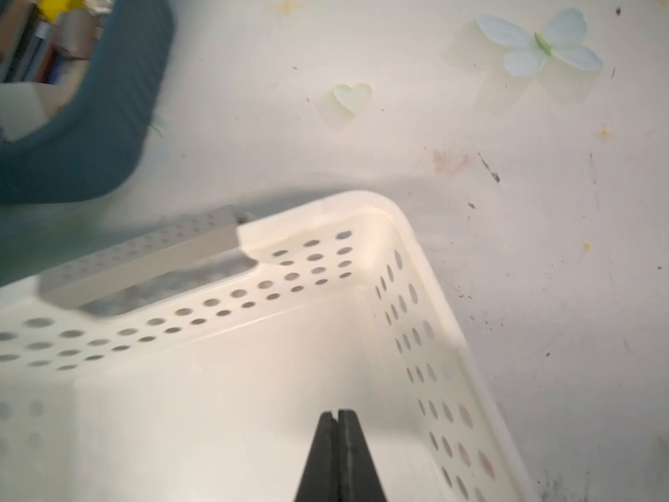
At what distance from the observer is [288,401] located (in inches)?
6.54

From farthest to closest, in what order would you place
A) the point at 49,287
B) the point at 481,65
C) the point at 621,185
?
the point at 481,65, the point at 621,185, the point at 49,287

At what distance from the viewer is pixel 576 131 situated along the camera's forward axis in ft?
0.788

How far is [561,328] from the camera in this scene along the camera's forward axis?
0.181 meters

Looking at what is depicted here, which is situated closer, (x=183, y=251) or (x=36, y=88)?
(x=183, y=251)

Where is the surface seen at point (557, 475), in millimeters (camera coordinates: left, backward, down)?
(-122, -153, 114)

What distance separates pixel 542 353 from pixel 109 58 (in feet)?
1.101

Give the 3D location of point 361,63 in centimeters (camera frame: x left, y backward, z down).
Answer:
(-2.5, -27.4, -16.4)

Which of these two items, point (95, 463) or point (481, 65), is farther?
point (481, 65)

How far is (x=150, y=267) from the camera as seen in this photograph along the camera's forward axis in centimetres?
12.1

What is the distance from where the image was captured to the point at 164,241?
0.119 metres

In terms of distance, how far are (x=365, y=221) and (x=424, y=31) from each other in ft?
0.851

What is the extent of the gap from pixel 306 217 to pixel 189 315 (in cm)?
8.9

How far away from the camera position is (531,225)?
208 mm

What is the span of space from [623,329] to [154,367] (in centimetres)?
29.7

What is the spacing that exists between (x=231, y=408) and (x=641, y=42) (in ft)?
1.505

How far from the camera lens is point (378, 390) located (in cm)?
16.8

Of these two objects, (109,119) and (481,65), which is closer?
(109,119)

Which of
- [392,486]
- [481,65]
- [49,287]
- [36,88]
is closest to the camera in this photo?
[49,287]

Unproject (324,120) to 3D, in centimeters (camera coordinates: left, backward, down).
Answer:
(0.9, -24.9, -10.5)

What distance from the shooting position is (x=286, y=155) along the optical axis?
0.772 feet

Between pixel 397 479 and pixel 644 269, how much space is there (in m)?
0.210

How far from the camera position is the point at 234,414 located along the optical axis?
16.4cm
